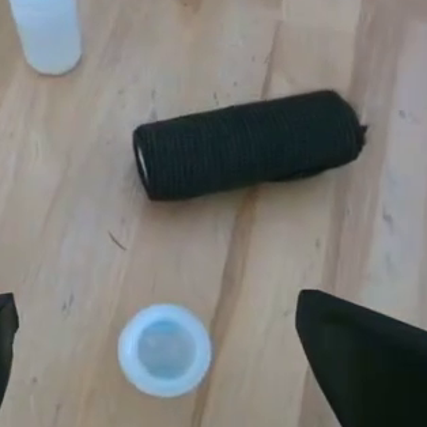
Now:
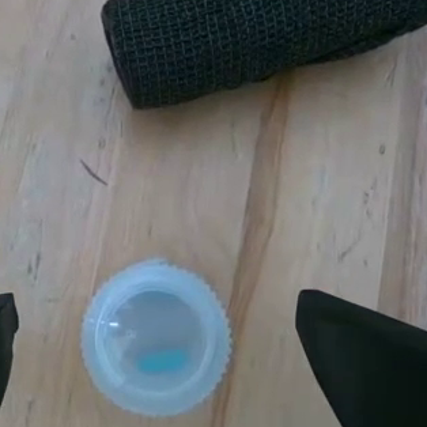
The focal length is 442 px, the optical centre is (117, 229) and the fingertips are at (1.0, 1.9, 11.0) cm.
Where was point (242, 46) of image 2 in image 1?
[226, 166]
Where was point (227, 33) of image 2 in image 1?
[217, 156]
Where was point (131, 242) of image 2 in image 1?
[140, 293]
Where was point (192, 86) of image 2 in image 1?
[191, 188]
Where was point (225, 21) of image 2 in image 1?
[216, 149]
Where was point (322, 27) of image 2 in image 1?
[278, 161]
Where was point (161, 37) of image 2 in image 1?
[174, 154]
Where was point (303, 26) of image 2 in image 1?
[266, 159]
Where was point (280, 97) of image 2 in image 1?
[249, 202]
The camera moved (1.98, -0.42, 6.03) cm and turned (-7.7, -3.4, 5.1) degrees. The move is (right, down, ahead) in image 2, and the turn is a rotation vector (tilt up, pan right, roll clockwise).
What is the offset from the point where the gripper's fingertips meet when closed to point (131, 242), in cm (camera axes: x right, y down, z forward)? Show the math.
In image 1: (140, 293)
Lens distortion: small
Corrected for the turn = (140, 293) rotated by (7.7, 3.4, -5.1) degrees = (169, 230)
Disparity in x = 169 - 131 = 38 px
Pixels from centre = 169 - 117 = 52 px
Depth = (focal length * move right - pixels from centre * move ahead) / disparity = (442 * 1.98 - 52 * 6.03) / 38 = (875.16 - 313.56) / 38 = 561.6 / 38 = 14.8 cm
Right of the camera = (x - centre x) * depth / focal length = (131 - 117) * 14.8 / 442 = 0.5 cm
Down from the camera = (y - centre y) * depth / focal length = (242 - 229) * 14.8 / 442 = 0.4 cm
Offset = (right, down, depth) - fingertips = (0.5, 0.4, 14.8) - (1.0, 1.9, 11.0) = (-0.5, -1.5, 3.8) cm
Is that point where the fingertips would close? no
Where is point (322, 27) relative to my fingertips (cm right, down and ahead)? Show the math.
In image 1: (278, 161)
Lens distortion: small
Corrected for the turn = (278, 161) rotated by (7.7, 3.4, -5.1) degrees = (304, 80)
Disparity in y = 80 - 27 = 53 px
Pixels from centre = 80 - 229 = -149 px
Depth = (focal length * move down - pixels from centre * move ahead) / disparity = (442 * (-0.42) - (-149) * 6.03) / 53 = (-185.64 - (-898.47)) / 53 = 712.83 / 53 = 13.4 cm
Right of the camera = (x - centre x) * depth / focal length = (322 - 117) * 13.4 / 442 = 6.2 cm
Down from the camera = (y - centre y) * depth / focal length = (27 - 229) * 13.4 / 442 = -6.1 cm
Offset = (right, down, depth) - fingertips = (6.2, -6.1, 13.4) - (1.0, 1.9, 11.0) = (5.2, -8.0, 2.4) cm
Is that point where the fingertips would close? no
